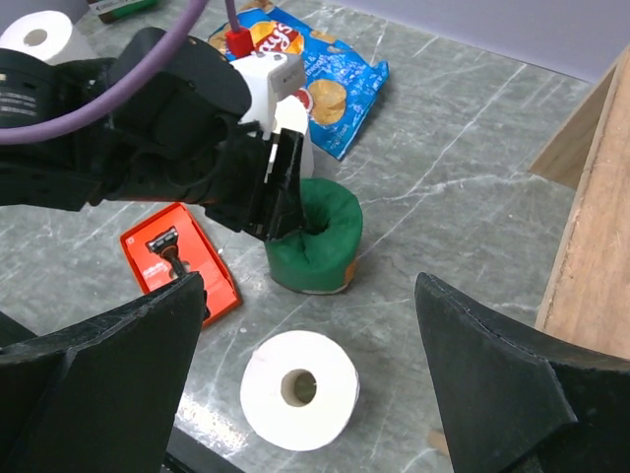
> Is the white roll @ (293, 421) too wide to fit in the gripper, which opens to 6 centimeters?
Yes
> What should the robot do to move the white roll @ (293, 421) to where the chip bag @ (338, 98) is? Give the distances along the camera's left/right, up/down and forward/back. Measure in cm.
5.0 right, 37.9 up and 22.9 forward
> Toward the green-wrapped paper towel roll @ (313, 261), how far does the chip bag @ (338, 98) need to go in each camera direction: left/right, up/down, forward/back? Measure in cm.
3.3 left, 23.4 down and 18.6 back
